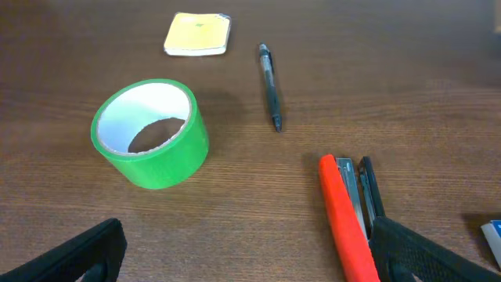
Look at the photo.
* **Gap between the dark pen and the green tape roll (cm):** 6.5
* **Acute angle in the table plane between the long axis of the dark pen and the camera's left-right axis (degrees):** 85
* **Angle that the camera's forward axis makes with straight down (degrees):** 35
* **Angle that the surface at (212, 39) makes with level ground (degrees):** 1
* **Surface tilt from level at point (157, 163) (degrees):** 89
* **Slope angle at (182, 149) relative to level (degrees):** 88
